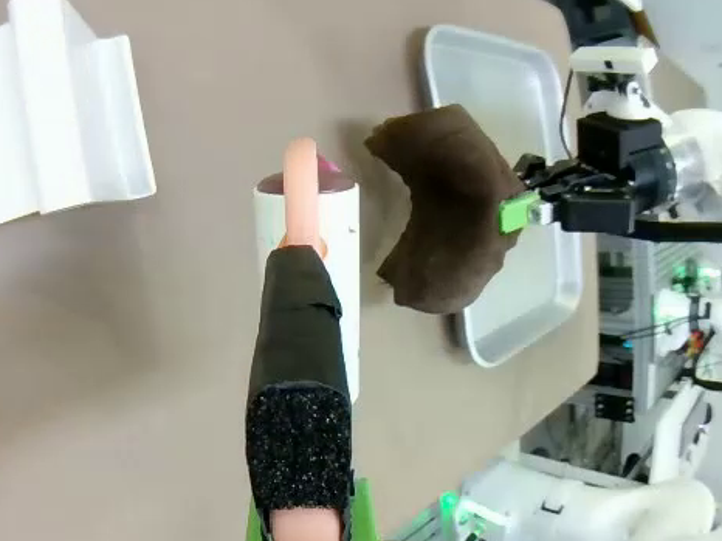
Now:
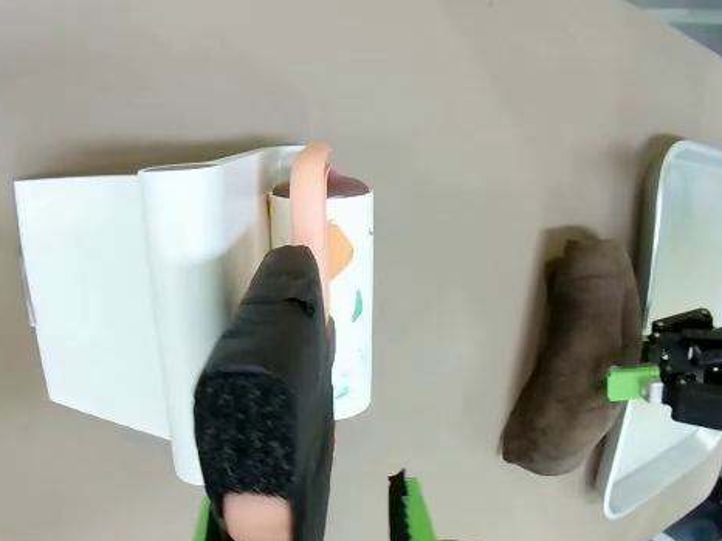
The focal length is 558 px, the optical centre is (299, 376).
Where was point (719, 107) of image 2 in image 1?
[479, 7]
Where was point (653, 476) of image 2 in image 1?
[518, 333]
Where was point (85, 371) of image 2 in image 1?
out of view
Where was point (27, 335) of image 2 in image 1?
out of view
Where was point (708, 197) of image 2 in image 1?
[487, 78]
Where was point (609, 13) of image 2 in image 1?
out of view
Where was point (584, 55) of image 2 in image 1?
out of view
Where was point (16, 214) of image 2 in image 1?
out of view
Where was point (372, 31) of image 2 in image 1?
out of view
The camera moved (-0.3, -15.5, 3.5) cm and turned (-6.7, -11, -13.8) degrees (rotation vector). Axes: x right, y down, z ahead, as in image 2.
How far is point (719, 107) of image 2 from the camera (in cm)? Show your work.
Match in image 1: (479, 7)
Lens distortion: too large to triangulate
Estimated depth ≈ 39.3 cm
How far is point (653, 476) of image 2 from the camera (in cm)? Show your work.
Match in image 1: (518, 333)
Lens distortion: too large to triangulate
Estimated depth ≈ 53.1 cm
